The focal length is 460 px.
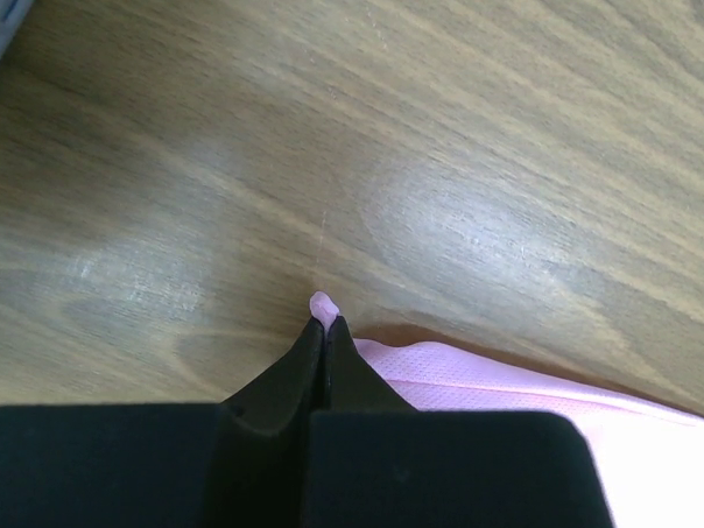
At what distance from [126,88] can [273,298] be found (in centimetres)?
7.5

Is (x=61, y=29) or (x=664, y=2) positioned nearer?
(x=61, y=29)

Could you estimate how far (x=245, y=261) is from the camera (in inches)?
5.67

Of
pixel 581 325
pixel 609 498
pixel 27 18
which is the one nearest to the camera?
pixel 27 18

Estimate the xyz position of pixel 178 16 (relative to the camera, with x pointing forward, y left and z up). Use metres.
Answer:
(0.123, 0.047, 0.067)

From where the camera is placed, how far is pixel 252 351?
0.501 feet

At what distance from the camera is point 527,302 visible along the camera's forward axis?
0.162 meters

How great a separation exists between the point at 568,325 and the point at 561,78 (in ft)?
0.280

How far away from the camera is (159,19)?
0.123 metres

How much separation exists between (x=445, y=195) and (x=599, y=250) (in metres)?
0.061

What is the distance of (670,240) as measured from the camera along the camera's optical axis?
0.164 metres

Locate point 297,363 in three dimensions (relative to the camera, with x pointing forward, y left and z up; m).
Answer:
(0.101, 0.012, -0.022)

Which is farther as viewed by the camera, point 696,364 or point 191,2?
point 696,364

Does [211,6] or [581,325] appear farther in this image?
[581,325]

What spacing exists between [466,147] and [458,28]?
0.034m

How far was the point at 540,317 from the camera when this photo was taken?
165 millimetres

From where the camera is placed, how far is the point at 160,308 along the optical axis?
0.473 feet

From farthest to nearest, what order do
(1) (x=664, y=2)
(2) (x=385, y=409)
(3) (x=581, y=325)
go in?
(3) (x=581, y=325) → (1) (x=664, y=2) → (2) (x=385, y=409)

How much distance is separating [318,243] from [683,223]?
0.427 ft

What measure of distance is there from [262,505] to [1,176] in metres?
0.128

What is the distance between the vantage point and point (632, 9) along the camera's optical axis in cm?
14.0

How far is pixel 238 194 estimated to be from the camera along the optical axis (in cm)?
13.8

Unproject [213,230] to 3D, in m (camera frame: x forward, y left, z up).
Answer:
(0.140, 0.043, 0.010)
